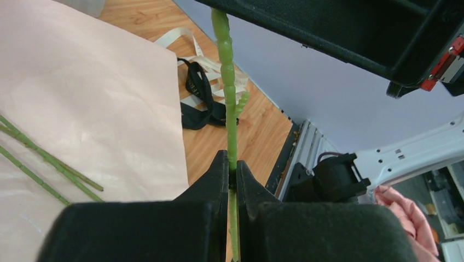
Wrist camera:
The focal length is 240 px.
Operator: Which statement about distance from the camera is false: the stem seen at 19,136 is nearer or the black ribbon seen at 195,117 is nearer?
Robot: The black ribbon is nearer.
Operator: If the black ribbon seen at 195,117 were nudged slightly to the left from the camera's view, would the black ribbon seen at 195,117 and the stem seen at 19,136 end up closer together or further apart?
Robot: Closer together.
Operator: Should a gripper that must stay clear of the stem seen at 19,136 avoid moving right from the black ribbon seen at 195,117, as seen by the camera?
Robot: No.
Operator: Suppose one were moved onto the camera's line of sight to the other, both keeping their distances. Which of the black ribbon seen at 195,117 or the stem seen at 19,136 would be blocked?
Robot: The black ribbon.
